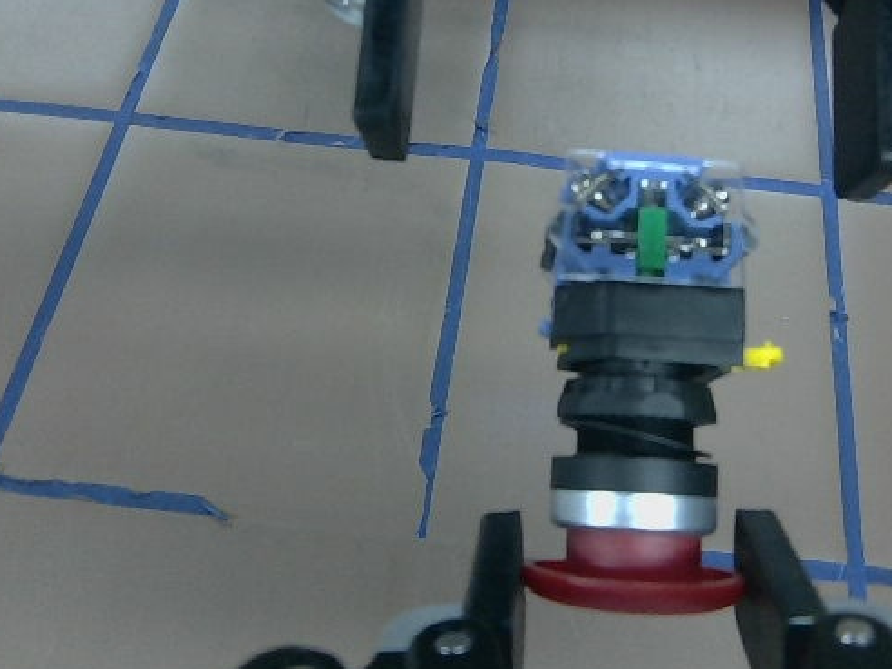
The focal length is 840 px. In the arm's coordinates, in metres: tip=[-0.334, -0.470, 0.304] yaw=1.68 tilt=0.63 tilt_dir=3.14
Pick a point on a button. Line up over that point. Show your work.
Button: pixel (644, 349)
Spot straight below the gripper: (626, 562)
Error right in the image ~ -0.001 m
Error up in the image ~ 0.026 m
Image right, in the arm's axes = (cos(yaw), sin(yaw)) = (cos(1.68), sin(1.68)) = (-0.109, 0.994)
Image up, in the arm's axes = (-sin(yaw), cos(yaw)) = (-0.994, -0.109)
Move = error right * image right + error up * image up = -0.001 * (-0.109, 0.994) + 0.026 * (-0.994, -0.109) = (-0.026, -0.004) m
New position = tip + move = (-0.334, -0.470) + (-0.026, -0.004) = (-0.360, -0.474) m
Distance to move = sqrt((-0.026)**2 + (-0.004)**2) = 0.026 m
Already lined up (within 0.02 m)? 0.026 >= 0.02, so no
